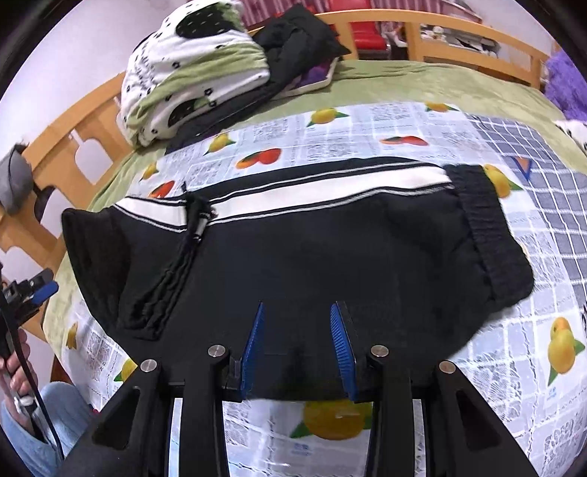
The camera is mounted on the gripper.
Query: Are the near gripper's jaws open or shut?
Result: Open
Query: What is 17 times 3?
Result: 17 times 3 is 51.
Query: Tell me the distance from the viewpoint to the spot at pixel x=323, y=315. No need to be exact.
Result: The camera is 7 inches from the spot at pixel x=323, y=315.
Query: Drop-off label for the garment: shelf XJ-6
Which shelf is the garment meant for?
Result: Shelf XJ-6
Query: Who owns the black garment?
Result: The photo can't tell me who owns it.
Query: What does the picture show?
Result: A gripper with blue-tipped jaws is in front of a black garment with white stripes, laid on a fruit-patterned sheet with wooden rails and more fabric behind it.
